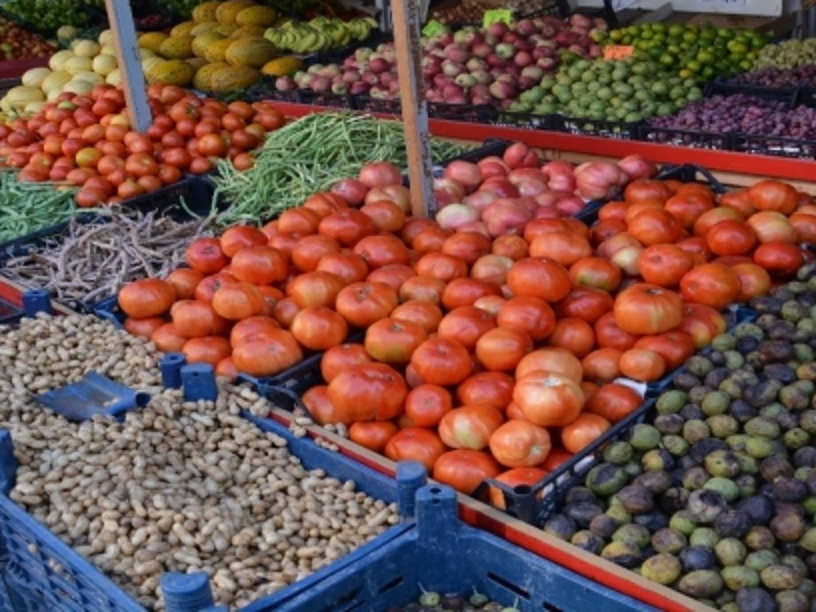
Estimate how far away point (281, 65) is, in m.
7.600
